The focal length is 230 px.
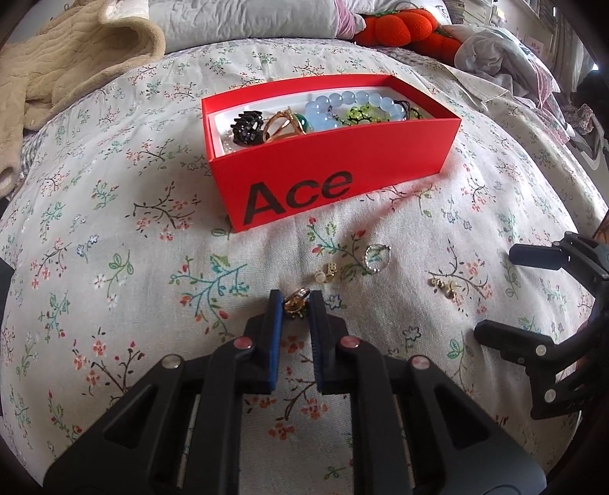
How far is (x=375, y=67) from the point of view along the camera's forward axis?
1.135 ft

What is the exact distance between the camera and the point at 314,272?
0.423 feet

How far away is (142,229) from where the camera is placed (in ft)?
0.445

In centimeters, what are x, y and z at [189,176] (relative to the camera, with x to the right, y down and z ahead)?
(-8.3, -5.0, 16.9)

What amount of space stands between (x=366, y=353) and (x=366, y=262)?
0.214 feet

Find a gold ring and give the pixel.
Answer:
(295, 301)

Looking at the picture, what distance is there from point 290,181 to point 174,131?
176mm

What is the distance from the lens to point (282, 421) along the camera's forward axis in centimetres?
8.1

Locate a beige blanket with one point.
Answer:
[64, 76]

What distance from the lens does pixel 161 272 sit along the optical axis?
0.403 ft

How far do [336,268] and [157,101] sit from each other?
0.395 metres

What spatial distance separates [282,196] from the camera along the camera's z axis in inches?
5.24

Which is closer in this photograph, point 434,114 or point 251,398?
point 251,398

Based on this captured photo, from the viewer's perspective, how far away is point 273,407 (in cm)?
8.6

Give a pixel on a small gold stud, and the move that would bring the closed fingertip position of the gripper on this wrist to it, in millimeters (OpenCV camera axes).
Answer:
[330,272], offset (20, -17, -1)

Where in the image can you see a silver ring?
(377, 258)

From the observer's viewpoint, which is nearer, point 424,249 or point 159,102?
point 424,249

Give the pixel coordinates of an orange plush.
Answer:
(400, 28)

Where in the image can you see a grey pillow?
(243, 19)

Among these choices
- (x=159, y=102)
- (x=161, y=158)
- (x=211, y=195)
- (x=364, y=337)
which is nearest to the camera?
(x=364, y=337)

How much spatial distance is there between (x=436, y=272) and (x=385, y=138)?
86 millimetres

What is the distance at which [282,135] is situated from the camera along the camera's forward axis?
12.8 centimetres

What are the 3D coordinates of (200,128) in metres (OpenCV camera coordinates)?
(-0.095, -0.113, 0.205)
